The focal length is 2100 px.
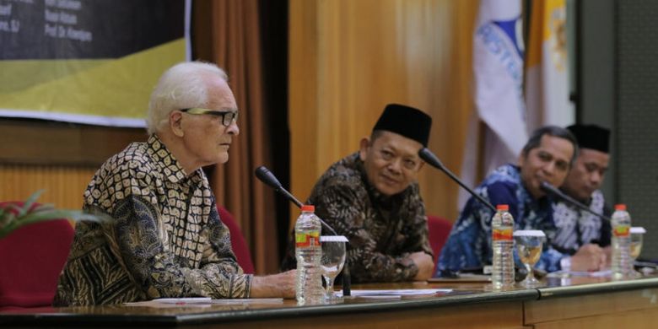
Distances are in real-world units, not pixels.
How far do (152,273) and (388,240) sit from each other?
2.79m

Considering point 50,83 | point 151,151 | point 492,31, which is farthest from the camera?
point 492,31

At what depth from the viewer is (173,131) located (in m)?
5.79

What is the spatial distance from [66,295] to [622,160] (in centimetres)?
747

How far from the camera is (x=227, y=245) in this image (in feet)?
19.9

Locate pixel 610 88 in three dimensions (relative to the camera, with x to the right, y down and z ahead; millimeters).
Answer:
(1674, -449, 12515)

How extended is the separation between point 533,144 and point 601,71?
3.25m

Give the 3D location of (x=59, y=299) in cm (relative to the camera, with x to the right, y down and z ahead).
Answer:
(-70, 35, 546)

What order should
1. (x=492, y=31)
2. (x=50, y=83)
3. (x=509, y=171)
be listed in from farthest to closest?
(x=492, y=31) → (x=509, y=171) → (x=50, y=83)

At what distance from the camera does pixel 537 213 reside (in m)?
9.16

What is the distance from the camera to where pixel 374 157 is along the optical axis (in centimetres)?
773

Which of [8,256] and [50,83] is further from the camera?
[50,83]

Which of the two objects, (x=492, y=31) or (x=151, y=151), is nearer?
(x=151, y=151)

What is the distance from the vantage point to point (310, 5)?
9355mm

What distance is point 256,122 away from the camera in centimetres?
914

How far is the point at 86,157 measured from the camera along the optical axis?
26.5ft

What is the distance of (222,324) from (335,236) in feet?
4.76

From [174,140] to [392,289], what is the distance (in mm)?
769

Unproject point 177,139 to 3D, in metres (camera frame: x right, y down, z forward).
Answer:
(-0.42, -0.07, 5.79)

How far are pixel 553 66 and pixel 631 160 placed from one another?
1190 mm

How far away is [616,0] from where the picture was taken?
1250 cm

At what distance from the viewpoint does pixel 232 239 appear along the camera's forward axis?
7.20 m
